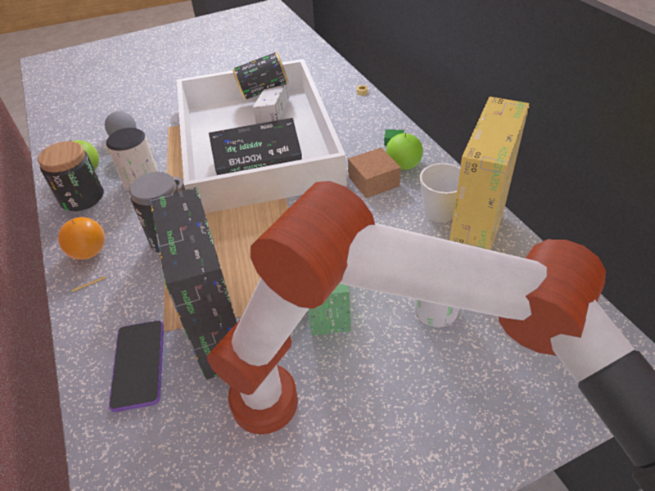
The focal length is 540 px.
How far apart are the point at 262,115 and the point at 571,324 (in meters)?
0.822

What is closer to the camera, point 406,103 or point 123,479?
point 123,479

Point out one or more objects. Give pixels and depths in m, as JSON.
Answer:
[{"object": "cup", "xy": [442, 182], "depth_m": 0.982}, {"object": "ball", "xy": [119, 122], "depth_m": 1.162}, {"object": "box", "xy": [374, 172], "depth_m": 1.007}]

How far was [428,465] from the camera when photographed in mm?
668

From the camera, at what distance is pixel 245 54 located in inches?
58.21

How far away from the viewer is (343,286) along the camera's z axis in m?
0.756

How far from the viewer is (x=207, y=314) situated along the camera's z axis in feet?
2.215

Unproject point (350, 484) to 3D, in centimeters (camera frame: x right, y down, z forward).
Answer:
(2.8, 29.2, 65.7)

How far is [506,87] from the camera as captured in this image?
3.487 feet

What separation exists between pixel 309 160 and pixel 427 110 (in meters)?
0.509

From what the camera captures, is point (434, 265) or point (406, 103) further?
point (406, 103)

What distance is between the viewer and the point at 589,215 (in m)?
0.974

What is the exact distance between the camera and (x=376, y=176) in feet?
3.280

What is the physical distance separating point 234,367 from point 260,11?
1392 millimetres

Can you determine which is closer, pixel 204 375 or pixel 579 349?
pixel 579 349

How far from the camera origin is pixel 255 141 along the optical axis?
3.552ft

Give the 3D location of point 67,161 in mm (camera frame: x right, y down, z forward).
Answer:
(-473, -153, 976)

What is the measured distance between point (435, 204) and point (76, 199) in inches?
26.51
